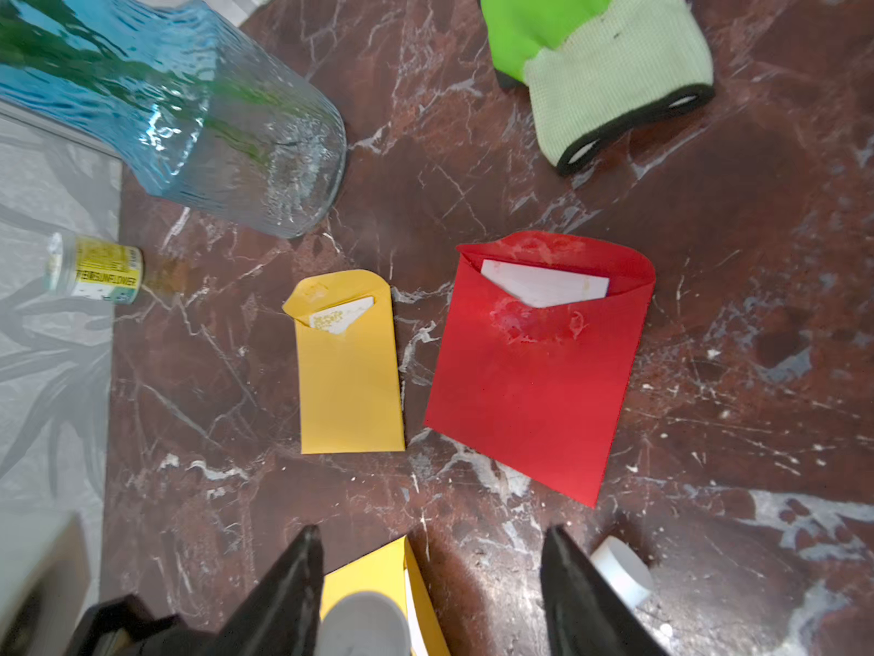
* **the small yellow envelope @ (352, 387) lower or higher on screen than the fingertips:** higher
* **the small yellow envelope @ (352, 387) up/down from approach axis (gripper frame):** down: 7.7 cm
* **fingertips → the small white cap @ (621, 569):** 11.5 cm
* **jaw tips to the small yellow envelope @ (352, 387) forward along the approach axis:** 17.5 cm
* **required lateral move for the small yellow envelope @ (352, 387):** left
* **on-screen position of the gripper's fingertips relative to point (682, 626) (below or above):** above
